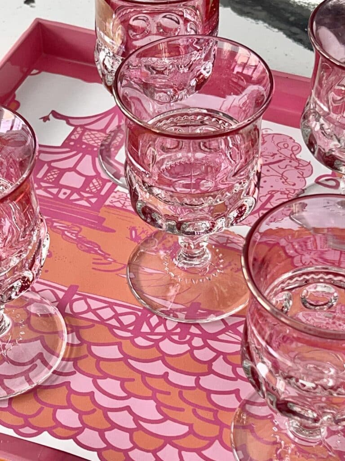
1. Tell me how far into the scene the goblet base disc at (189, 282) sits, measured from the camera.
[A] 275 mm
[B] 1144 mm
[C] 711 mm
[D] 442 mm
[C] 711 mm
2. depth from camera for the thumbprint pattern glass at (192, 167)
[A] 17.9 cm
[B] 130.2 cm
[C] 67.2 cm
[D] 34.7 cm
[C] 67.2 cm
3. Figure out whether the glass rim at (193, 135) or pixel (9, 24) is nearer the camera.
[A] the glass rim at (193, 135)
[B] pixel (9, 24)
[A] the glass rim at (193, 135)
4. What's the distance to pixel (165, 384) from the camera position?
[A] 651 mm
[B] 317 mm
[A] 651 mm
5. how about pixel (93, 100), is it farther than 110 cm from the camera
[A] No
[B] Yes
[A] No
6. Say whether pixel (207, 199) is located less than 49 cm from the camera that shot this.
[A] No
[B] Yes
[A] No
